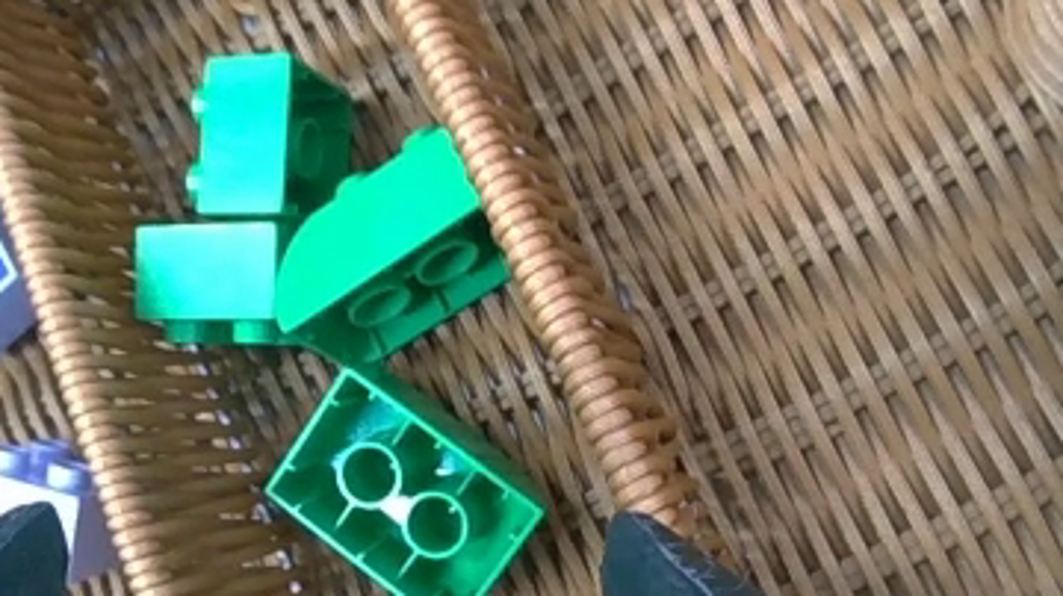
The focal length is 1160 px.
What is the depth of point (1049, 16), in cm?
18.7
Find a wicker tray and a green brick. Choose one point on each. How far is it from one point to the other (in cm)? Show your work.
Wicker tray: pixel (840, 25), depth ≈ 22.1 cm
Green brick: pixel (388, 476), depth ≈ 23.1 cm
Difference across the image ≈ 12.3 cm
Depth difference = 23.1 - 22.1 = 1.0 cm
Distance = √(difference across the image² + depth difference²) = √(12.3² + 1.0²) = 12.3 cm
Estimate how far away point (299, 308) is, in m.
0.221
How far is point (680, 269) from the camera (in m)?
0.228
